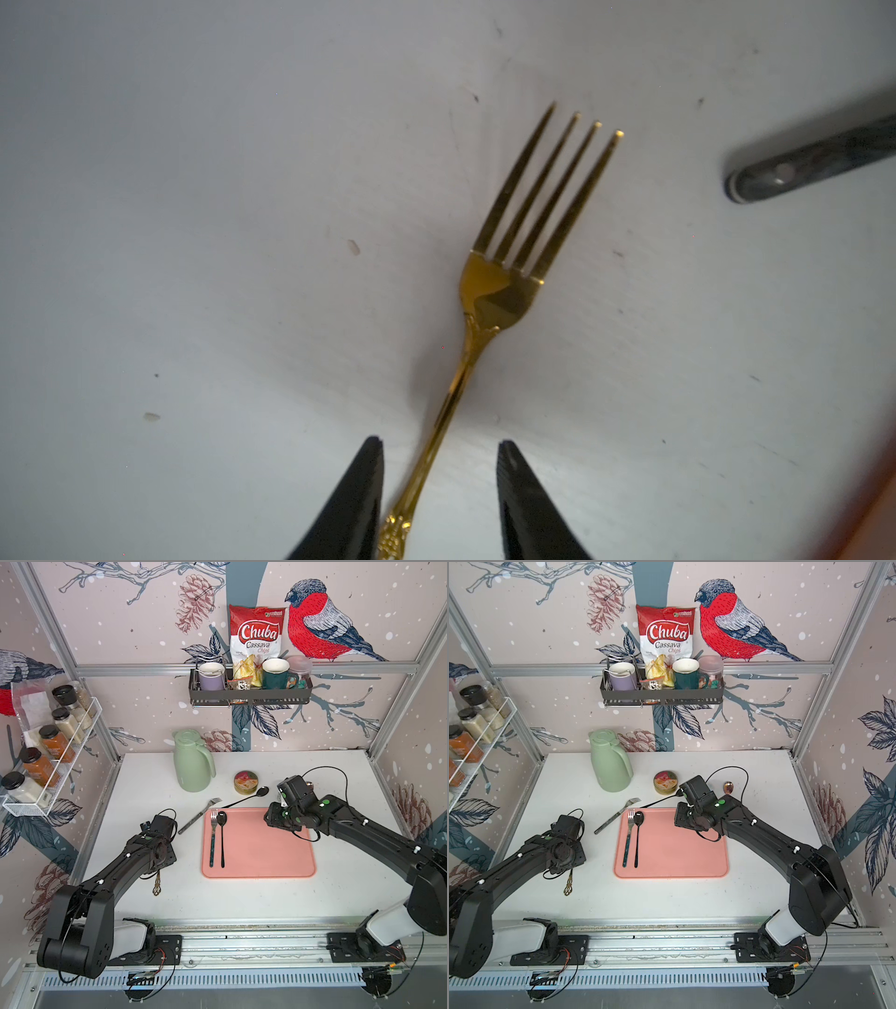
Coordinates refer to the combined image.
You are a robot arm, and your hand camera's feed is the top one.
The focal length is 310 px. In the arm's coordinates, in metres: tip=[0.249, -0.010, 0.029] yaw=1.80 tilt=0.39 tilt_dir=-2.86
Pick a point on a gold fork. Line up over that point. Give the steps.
Gold fork: pixel (505, 286)
Going straight down, the gripper lands at: (444, 415)
Error right in the image ≈ 0.022 m
Error up in the image ≈ 0.045 m
Image right, in the arm's axes = (cos(yaw), sin(yaw)) = (cos(1.80), sin(1.80)) = (-0.227, 0.974)
Image up, in the arm's axes = (-sin(yaw), cos(yaw)) = (-0.974, -0.227)
Move = error right × image right + error up × image up = 0.022 × (-0.227, 0.974) + 0.045 × (-0.974, -0.227) = (-0.049, 0.011) m
Target = tip + move = (0.249, -0.010) + (-0.049, 0.011) = (0.200, 0.001) m
Length of the move = √((-0.049)² + 0.011²) = 0.050 m
Lined up before moving (within 0.02 m)? 0.050 ≥ 0.02, so no
